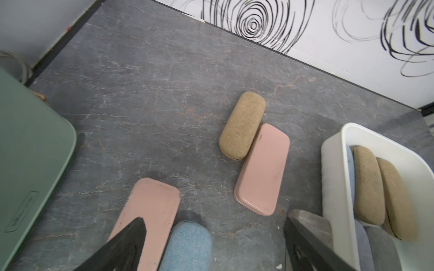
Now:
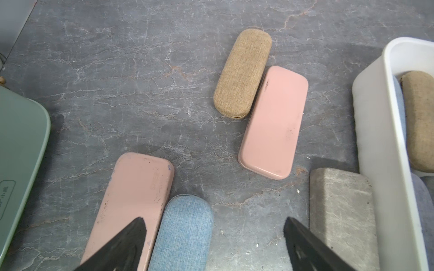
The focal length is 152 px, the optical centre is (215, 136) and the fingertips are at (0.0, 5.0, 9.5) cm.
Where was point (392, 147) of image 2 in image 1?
[344, 199]
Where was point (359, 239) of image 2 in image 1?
out of view
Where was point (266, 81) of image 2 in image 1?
[260, 134]
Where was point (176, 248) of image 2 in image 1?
[180, 270]
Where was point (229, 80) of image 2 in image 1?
[233, 129]
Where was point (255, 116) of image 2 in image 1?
[250, 161]
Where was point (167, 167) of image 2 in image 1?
[178, 195]
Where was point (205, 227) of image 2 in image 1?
[206, 252]
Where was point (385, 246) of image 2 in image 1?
out of view
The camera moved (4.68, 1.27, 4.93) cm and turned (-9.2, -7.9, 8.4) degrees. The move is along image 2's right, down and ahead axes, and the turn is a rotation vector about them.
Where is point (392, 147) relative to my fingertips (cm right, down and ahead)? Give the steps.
In image 1: (344, 199)
Lens distortion: small
Corrected for the turn = (344, 199) rotated by (9.2, 7.9, -8.4) degrees = (385, 156)
Shift in y = 156 - 147 = 9 px, too small to triangulate
Estimated depth ≈ 18.4 cm
Right of the camera ≈ 21.5 cm
Down from the camera ≈ 1.2 cm
Offset = (right, down, depth) - fingertips = (21.5, 1.2, 18.4) - (0.0, 5.0, 9.5) = (21.5, -3.8, 8.9) cm
Would closing now pinch that exact spot? no
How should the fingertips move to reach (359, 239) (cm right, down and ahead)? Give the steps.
In image 1: out of view, so can't triangulate
Estimated depth ≈ 18.2 cm
Right of the camera ≈ 17.3 cm
Down from the camera ≈ 11.6 cm
Offset = (right, down, depth) - fingertips = (17.3, 11.6, 18.2) - (0.0, 5.0, 9.5) = (17.3, 6.6, 8.7) cm
Would closing now pinch that exact spot? no
